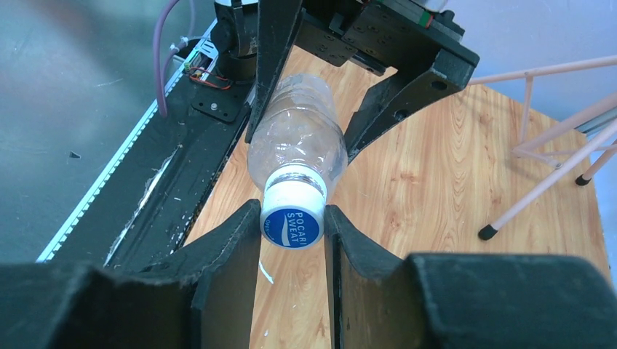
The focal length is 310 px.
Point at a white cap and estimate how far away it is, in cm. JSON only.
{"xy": [294, 200], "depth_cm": 13.2}
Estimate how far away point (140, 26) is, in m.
0.515
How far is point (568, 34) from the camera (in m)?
0.601
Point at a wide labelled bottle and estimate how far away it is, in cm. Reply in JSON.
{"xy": [296, 161], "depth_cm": 15.7}
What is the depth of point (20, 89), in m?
0.418
